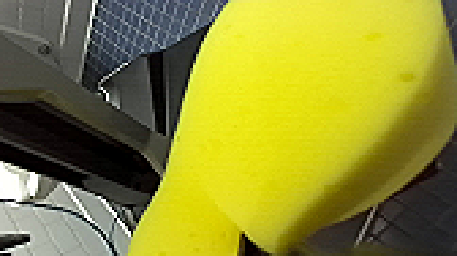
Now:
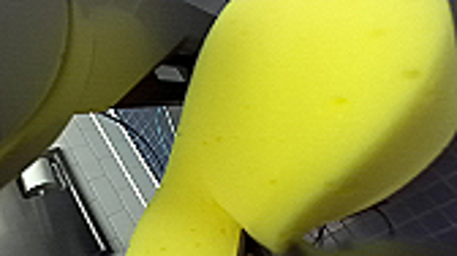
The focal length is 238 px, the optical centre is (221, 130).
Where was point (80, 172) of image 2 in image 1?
out of view
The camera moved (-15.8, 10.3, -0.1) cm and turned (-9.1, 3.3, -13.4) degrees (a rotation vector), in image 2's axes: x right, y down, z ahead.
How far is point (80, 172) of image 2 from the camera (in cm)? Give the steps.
Same point in image 1: out of view, so can't triangulate
Depth ≈ 90.9 cm
